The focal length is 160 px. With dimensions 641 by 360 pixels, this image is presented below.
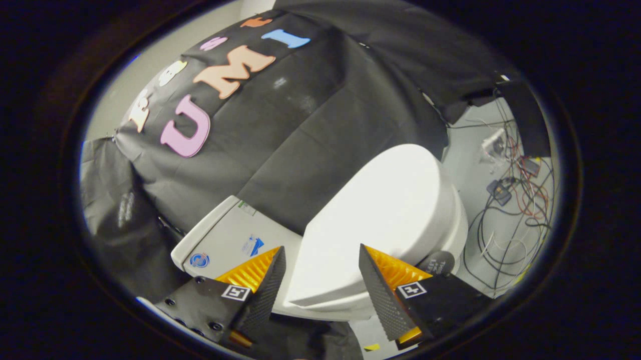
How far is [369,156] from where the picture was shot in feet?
2.243

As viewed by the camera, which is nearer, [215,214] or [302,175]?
[215,214]

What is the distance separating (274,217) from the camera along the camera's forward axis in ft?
2.168

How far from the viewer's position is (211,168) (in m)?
0.589

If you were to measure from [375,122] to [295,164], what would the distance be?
415 millimetres

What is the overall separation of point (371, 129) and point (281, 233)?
1.950ft

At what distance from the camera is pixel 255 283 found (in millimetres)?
80

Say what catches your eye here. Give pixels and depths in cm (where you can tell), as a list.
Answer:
- small dark round sticker (436, 262)
- pale grey floor (465, 150)
- crumpled black cloth wall (300, 130): 61.4 cm
- white ceramic bowl (453, 220)

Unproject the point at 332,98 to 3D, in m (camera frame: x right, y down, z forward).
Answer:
(0.033, -0.430, 0.606)

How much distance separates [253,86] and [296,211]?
0.654m

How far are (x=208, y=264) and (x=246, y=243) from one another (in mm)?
118

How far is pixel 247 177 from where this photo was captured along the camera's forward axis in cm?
62.3

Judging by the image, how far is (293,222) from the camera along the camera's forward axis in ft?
2.224

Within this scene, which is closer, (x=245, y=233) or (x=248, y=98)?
(x=245, y=233)

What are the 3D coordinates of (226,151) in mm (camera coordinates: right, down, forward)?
(-411, -170, 587)

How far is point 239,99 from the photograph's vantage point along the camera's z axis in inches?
20.66

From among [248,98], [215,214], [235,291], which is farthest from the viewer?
[248,98]

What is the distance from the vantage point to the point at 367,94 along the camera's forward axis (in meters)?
0.627
